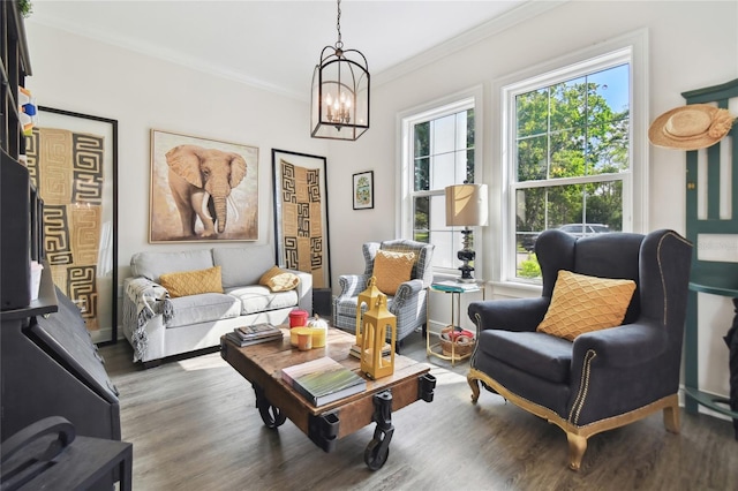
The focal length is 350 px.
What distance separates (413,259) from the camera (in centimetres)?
341

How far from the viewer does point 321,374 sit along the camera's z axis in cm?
154

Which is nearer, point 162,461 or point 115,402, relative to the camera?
point 115,402

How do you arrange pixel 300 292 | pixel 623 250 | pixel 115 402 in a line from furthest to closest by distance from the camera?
pixel 300 292, pixel 623 250, pixel 115 402

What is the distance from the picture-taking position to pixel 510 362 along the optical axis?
1.93m

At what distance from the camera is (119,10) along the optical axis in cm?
295

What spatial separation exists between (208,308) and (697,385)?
11.6 feet

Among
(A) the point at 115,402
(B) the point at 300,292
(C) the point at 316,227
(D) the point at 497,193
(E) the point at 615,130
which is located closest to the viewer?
(A) the point at 115,402

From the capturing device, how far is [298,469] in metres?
1.62

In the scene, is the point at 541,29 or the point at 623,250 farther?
the point at 541,29

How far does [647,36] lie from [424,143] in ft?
6.66

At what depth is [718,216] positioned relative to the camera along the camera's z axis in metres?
2.06

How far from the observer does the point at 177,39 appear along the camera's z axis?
11.1 ft

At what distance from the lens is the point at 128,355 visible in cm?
303

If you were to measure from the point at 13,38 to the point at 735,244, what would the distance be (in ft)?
12.2

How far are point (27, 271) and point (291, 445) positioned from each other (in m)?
1.42

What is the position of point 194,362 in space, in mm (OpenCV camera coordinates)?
(-1456, 975, 2910)

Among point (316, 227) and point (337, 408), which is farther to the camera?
point (316, 227)

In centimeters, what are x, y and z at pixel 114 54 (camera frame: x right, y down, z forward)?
(-243, -182, 333)

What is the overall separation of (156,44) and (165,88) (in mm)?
397

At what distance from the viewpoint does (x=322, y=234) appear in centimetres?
488

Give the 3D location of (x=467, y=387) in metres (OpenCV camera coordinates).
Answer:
(0.69, 1.00, 2.46)

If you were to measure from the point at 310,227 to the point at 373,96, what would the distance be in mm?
1865
